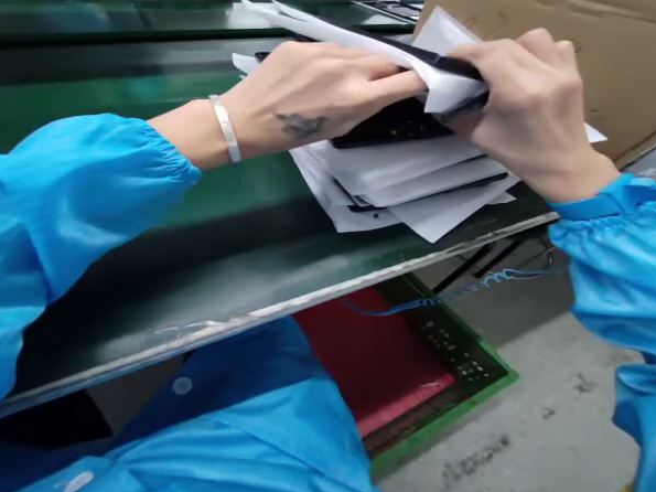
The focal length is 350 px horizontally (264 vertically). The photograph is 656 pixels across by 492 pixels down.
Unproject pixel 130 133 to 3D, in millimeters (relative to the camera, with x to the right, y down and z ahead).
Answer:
(-95, -70, 150)

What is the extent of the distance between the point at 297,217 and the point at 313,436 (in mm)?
267

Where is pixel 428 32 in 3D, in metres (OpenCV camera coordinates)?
(0.120, -0.330, 0.370)

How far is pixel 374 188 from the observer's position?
26.4 centimetres

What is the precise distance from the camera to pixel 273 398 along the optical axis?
1.305 ft

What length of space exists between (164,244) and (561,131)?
0.298 meters

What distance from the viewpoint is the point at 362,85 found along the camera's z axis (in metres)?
0.162

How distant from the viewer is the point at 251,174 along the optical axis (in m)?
0.339

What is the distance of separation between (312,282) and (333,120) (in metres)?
0.164

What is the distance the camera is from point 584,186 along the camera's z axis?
9.75 inches

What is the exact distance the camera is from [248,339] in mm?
436

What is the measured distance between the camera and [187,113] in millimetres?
177

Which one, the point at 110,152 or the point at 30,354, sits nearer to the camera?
the point at 110,152

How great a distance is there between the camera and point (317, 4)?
889 mm

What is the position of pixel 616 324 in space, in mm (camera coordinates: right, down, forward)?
(215, 74, 305)

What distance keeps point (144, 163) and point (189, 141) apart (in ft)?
0.118

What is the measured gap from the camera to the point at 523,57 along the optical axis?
194 mm

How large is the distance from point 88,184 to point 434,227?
27.5 cm

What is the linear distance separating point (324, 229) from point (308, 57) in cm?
19.5
